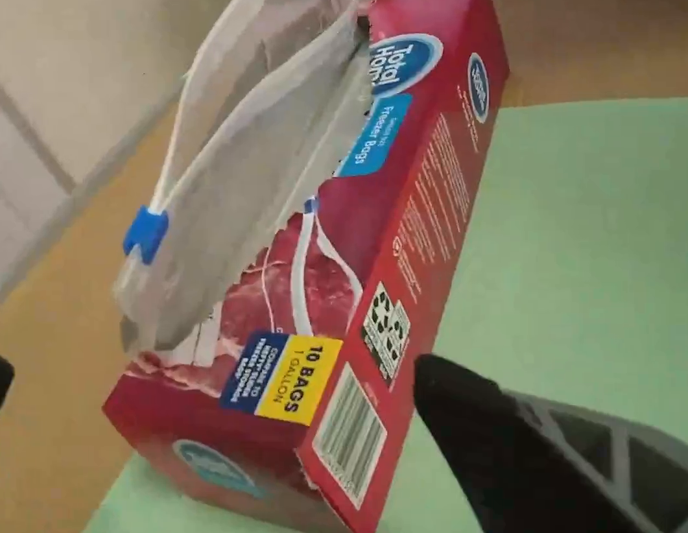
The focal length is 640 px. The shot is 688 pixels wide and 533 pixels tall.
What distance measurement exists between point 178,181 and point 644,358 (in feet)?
0.548

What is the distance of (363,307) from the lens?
0.204m

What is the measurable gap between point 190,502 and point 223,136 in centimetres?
14.1

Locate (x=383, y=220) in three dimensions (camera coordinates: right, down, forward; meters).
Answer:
(0.015, -0.016, 0.224)

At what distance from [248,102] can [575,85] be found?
21.1 cm

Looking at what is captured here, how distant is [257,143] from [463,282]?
11.0 centimetres

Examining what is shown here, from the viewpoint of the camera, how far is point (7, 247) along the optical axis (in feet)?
4.026

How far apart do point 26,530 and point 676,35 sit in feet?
1.328

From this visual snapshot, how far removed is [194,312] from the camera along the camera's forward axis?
0.694 ft

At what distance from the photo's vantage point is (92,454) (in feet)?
0.897

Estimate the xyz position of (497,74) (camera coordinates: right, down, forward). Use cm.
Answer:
(8.7, -10.4, 35.4)

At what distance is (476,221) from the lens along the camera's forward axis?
300mm

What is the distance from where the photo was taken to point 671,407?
0.211 meters

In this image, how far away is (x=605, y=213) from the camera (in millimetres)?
278

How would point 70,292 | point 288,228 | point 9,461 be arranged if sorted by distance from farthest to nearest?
point 70,292, point 9,461, point 288,228

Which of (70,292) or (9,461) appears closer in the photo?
(9,461)

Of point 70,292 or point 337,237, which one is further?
point 70,292

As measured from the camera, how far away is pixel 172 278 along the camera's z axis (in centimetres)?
20.0

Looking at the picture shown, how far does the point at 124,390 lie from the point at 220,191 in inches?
2.90

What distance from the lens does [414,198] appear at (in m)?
0.242

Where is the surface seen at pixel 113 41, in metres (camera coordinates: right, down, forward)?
(-0.409, -0.413, 1.075)

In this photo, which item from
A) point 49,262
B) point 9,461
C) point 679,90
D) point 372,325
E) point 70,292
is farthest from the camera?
point 49,262

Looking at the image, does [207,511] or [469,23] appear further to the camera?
[469,23]
